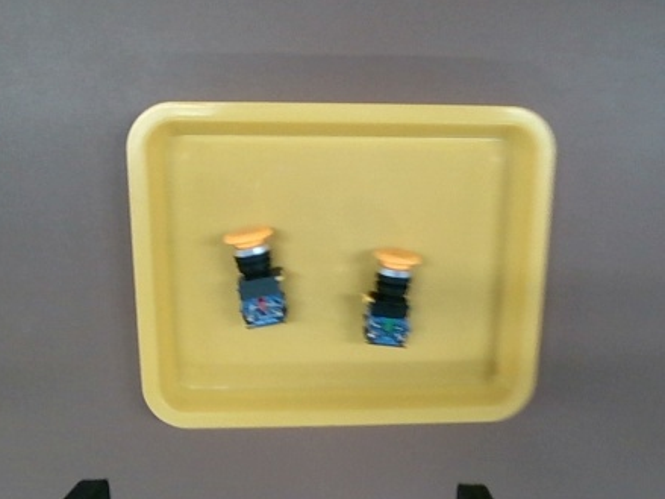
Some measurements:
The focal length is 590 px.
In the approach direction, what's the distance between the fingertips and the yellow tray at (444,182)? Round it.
about 34 centimetres
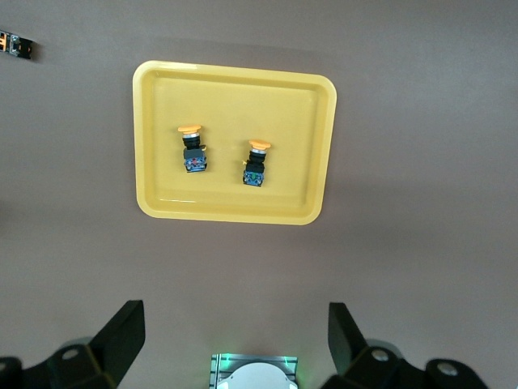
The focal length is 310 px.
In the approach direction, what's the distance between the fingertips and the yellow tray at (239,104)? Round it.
about 40 centimetres
